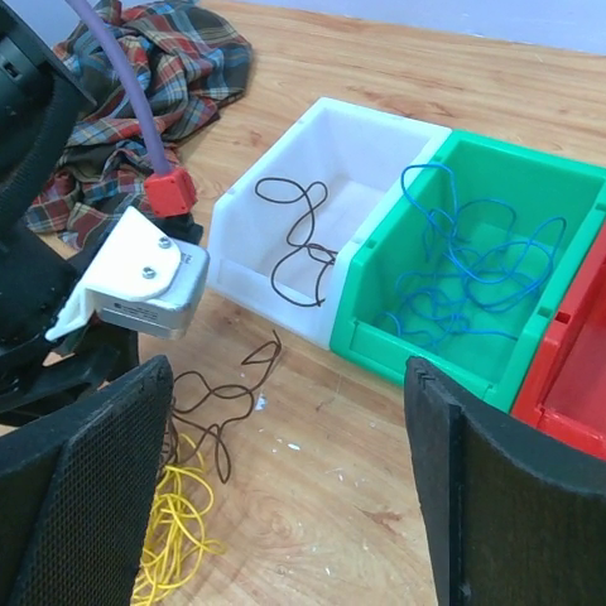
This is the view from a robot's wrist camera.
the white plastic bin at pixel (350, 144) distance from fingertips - 0.350 meters
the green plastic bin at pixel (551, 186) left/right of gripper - Right
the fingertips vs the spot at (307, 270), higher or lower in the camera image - Lower
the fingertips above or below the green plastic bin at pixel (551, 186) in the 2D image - Below
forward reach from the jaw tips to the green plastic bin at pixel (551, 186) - 0.218 meters
